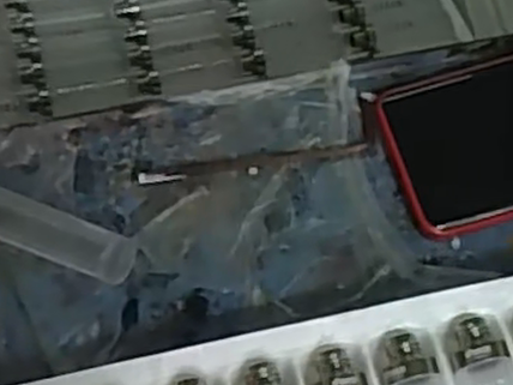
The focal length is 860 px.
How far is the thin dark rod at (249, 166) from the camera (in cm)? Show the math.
Endpoints: (132, 178), (367, 149)
True span ≈ 10.8 cm
Apparent span = √((367 - 132)² + (178 - 149)²) = 237 px
Depth = focal length × true span / apparent span = 860 × 10.8 / 237 = 39.2 cm
